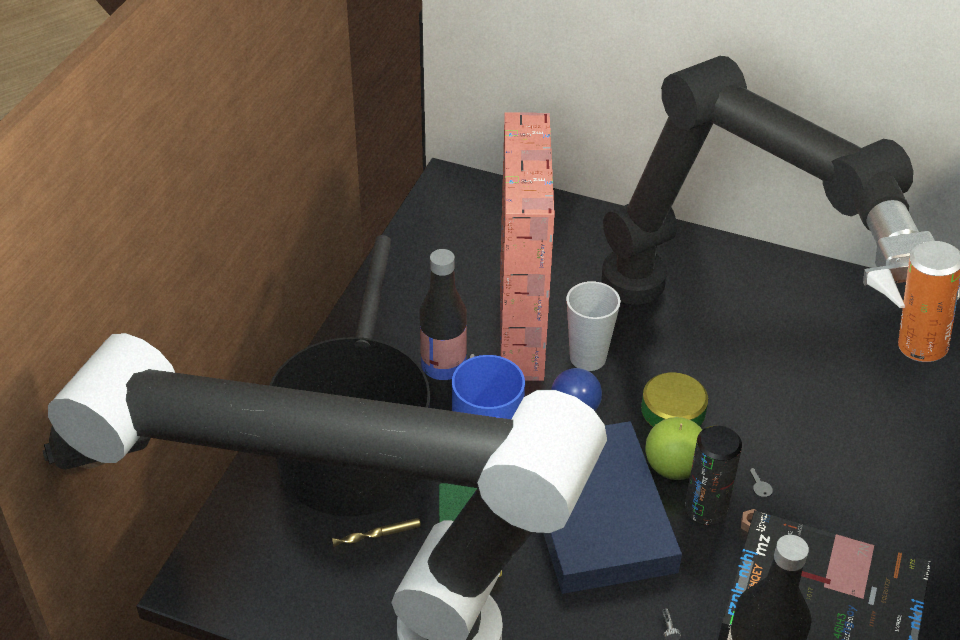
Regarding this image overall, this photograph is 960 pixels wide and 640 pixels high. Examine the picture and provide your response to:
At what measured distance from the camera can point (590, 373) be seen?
1.806 meters

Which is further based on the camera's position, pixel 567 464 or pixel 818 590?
pixel 818 590

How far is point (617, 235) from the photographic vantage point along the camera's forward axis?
1.919 m

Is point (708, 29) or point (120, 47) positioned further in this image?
point (708, 29)

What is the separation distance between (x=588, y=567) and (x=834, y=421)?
43.2cm

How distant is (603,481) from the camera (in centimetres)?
170.5

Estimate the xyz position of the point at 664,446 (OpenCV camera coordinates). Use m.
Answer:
(0.228, 0.156, 1.714)

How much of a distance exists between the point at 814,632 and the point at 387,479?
0.526 metres

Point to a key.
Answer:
[760, 486]

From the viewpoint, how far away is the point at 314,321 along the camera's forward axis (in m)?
2.318

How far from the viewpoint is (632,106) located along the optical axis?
200.5 centimetres

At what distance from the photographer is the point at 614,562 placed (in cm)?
162.0

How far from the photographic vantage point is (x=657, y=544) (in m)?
1.639

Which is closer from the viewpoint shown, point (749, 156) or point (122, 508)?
point (122, 508)

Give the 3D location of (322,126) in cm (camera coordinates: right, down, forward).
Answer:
(-24.2, -29.7, 213.2)

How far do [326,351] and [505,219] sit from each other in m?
0.297

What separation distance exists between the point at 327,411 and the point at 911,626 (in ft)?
2.312

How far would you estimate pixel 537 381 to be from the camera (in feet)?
6.152
